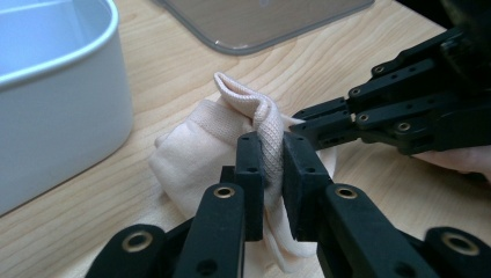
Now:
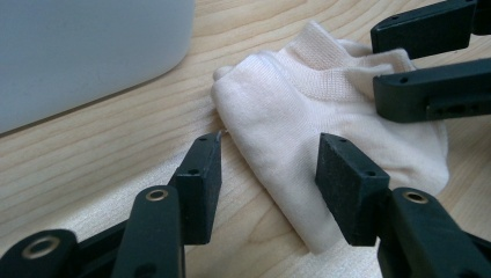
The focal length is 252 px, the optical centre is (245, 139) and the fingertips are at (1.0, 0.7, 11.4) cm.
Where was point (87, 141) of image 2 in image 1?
[45, 227]
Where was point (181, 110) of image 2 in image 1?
[128, 184]
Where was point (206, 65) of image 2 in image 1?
[150, 138]
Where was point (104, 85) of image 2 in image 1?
[57, 177]
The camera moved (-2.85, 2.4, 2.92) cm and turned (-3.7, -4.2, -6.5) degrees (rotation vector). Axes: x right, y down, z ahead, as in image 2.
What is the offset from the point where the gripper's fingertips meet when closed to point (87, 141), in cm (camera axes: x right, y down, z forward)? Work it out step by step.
In image 1: (45, 227)
Lens distortion: small
Corrected for the turn = (45, 227) rotated by (3.7, 4.2, 6.5) degrees = (69, 185)
Parallax in y = 185 - 141 = 44 px
Pixels from centre = 185 - 139 = 46 px
Depth = (focal length · move down - pixels from centre · move ahead) / parallax = (252 · 2.4 - 46 · 2.92) / 44 = (604.8 - 134.32) / 44 = 470.48 / 44 = 10.7 cm
Right of the camera = (x - centre x) · depth / focal length = (87 - 245) · 10.7 / 252 = -6.7 cm
Down from the camera = (y - centre y) · depth / focal length = (141 - 139) · 10.7 / 252 = 0.1 cm
Offset = (right, down, depth) - fingertips = (-6.7, 0.1, 10.7) - (1.0, 0.7, 11.4) = (-7.7, -0.6, -0.7) cm
If I closed now, would that point be between the fingertips? no
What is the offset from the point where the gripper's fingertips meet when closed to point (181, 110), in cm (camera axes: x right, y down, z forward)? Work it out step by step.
In image 1: (128, 184)
Lens distortion: small
Corrected for the turn = (128, 184) rotated by (3.7, 4.2, 6.5) degrees = (147, 154)
Parallax in y = 154 - 110 = 44 px
Pixels from centre = 154 - 139 = 15 px
Depth = (focal length · move down - pixels from centre · move ahead) / parallax = (252 · 2.4 - 15 · 2.92) / 44 = (604.8 - 43.8) / 44 = 561 / 44 = 12.8 cm
Right of the camera = (x - centre x) · depth / focal length = (181 - 245) · 12.8 / 252 = -3.3 cm
Down from the camera = (y - centre y) · depth / focal length = (110 - 139) · 12.8 / 252 = -1.5 cm
Offset = (right, down, depth) - fingertips = (-3.3, -1.5, 12.8) - (1.0, 0.7, 11.4) = (-4.3, -2.2, 1.4) cm
If I closed now, would that point be between the fingertips? no
